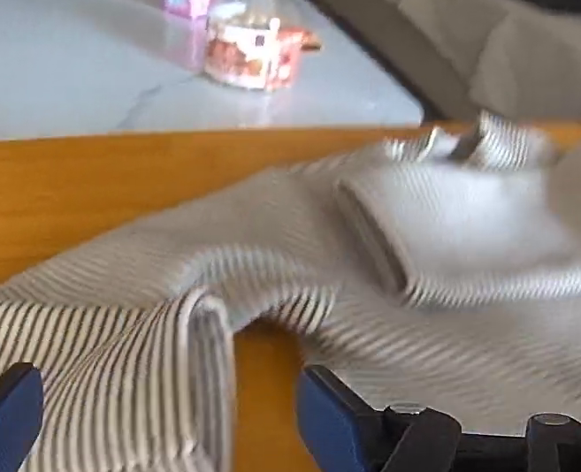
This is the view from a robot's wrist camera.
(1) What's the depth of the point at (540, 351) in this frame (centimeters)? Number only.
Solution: 28.3
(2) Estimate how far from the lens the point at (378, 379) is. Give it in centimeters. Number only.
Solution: 25.1
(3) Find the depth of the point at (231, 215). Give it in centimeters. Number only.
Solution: 31.5
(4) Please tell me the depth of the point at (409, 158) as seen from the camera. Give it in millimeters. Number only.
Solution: 341
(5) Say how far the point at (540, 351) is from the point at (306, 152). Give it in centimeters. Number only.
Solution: 20.7
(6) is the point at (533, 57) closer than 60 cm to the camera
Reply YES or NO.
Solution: NO
